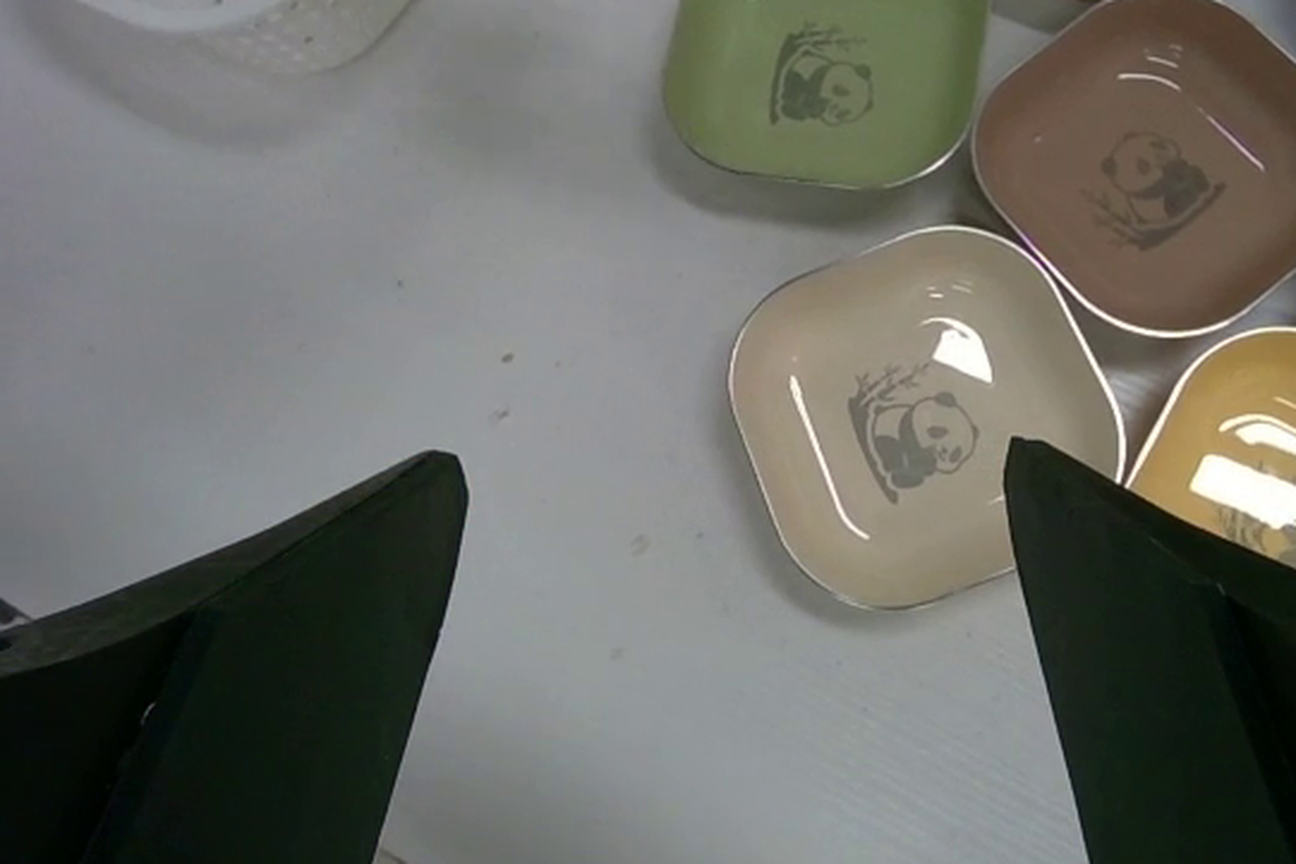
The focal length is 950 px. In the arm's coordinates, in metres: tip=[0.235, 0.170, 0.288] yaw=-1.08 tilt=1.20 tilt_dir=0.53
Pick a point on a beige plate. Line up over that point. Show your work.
Beige plate: pixel (887, 374)
Spot straight below the gripper: (820, 584)
Error right in the image ≈ 0.030 m
Error up in the image ≈ 0.092 m
Image right, in the arm's axes = (cos(yaw), sin(yaw)) = (cos(-1.08), sin(-1.08)) = (0.471, -0.882)
Image up, in the arm's axes = (-sin(yaw), cos(yaw)) = (0.882, 0.471)
Move = error right × image right + error up × image up = 0.030 × (0.471, -0.882) + 0.092 × (0.882, 0.471) = (0.095, 0.017) m
Target = tip + move = (0.235, 0.170) + (0.095, 0.017) = (0.330, 0.187) m
Distance to move = √(0.095² + 0.017²) = 0.097 m
Lined up before the move (within 0.02 m)? 0.097 ≥ 0.02, so no
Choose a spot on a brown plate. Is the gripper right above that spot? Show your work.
Brown plate: pixel (1175, 163)
Spot straight below the gripper: (820, 584)
Error right in the image ≈ 0.165 m
Error up in the image ≈ 0.184 m
Image right, in the arm's axes = (cos(yaw), sin(yaw)) = (cos(-1.08), sin(-1.08)) = (0.471, -0.882)
Image up, in the arm's axes = (-sin(yaw), cos(yaw)) = (0.882, 0.471)
Move = error right × image right + error up × image up = 0.165 × (0.471, -0.882) + 0.184 × (0.882, 0.471) = (0.240, -0.059) m
Target = tip + move = (0.235, 0.170) + (0.240, -0.059) = (0.475, 0.111) m
Distance to move = √(0.240² + (-0.059)²) = 0.247 m
Lined up (within 0.02 m)? 0.247 ≥ 0.02, so no
